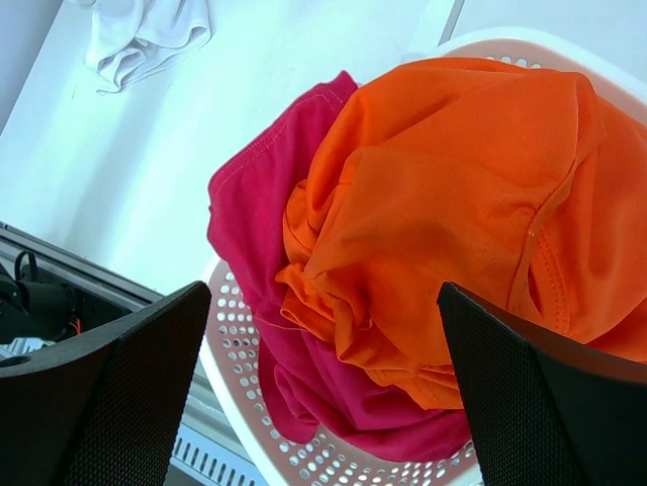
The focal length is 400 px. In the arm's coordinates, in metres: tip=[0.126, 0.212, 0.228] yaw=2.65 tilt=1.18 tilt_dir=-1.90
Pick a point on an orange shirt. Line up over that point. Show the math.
Orange shirt: pixel (455, 182)
Where the gripper would land: (386, 314)
Error right in the image ≈ 0.050 m
Error up in the image ≈ 0.051 m
Image right, in the arm's axes = (cos(yaw), sin(yaw)) = (cos(2.65), sin(2.65)) = (-0.882, 0.472)
Image up, in the arm's axes = (-sin(yaw), cos(yaw)) = (-0.472, -0.882)
Move = error right · image right + error up · image up = 0.050 · (-0.882, 0.472) + 0.051 · (-0.472, -0.882) = (-0.068, -0.021) m
New position = tip + move = (0.126, 0.212) + (-0.068, -0.021) = (0.058, 0.191) m
Length of the move = √((-0.068)² + (-0.021)²) = 0.071 m
Lined up before the move (within 0.02 m)? 0.071 ≥ 0.02, so no
